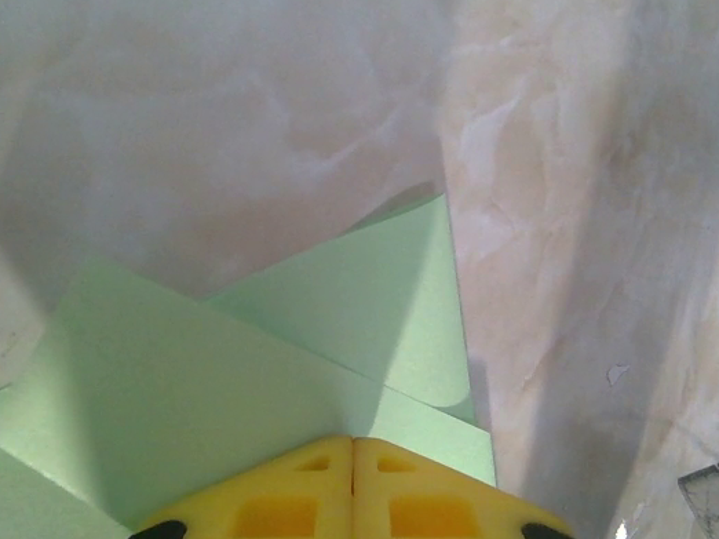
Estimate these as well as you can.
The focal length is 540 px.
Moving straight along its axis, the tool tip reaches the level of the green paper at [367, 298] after 13 mm.
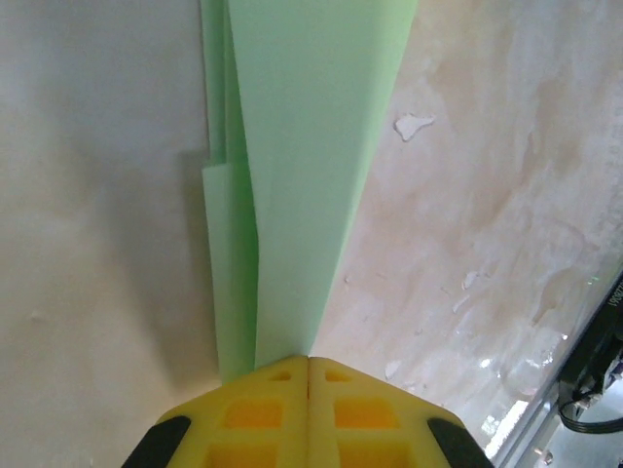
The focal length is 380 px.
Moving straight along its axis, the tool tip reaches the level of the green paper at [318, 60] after 10 mm.
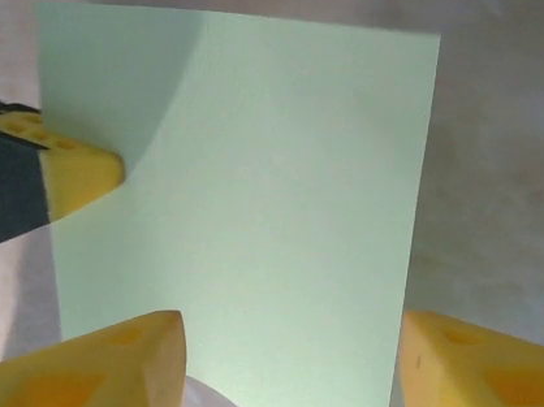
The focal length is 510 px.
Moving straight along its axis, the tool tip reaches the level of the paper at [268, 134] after 119 mm.
